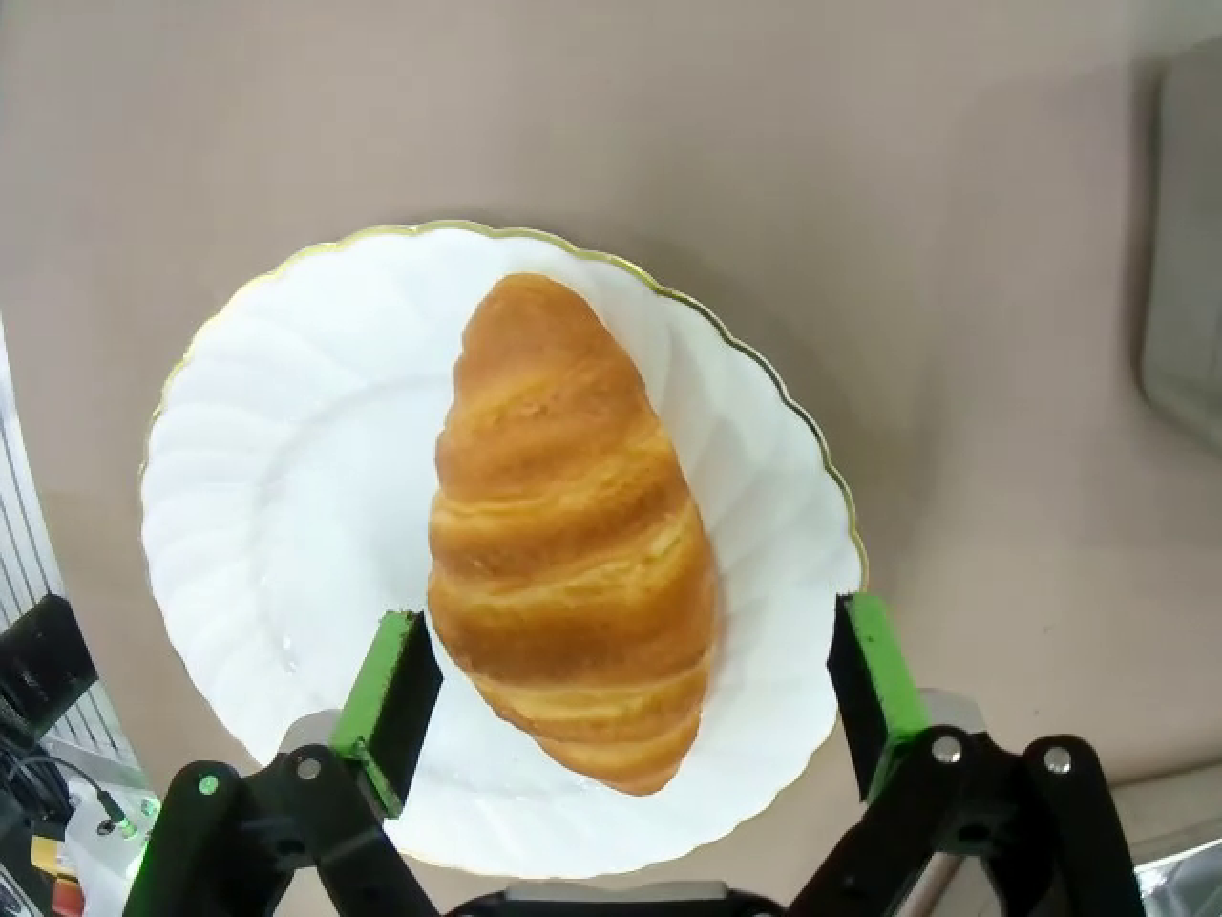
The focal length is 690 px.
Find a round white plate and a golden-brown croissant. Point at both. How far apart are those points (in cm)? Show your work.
Round white plate: pixel (270, 476), depth ~ 18.5 cm
Golden-brown croissant: pixel (569, 537), depth ~ 13.9 cm
Gap across the image ~ 9.2 cm
Depth gap = 18.5 - 13.9 = 4.6 cm
Distance = sqrt(gap across the image**2 + depth gap**2) = sqrt(9.2**2 + 4.6**2) = 10.3 cm
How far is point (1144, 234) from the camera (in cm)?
14.2
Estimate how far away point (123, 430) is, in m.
0.193
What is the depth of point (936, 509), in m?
0.177
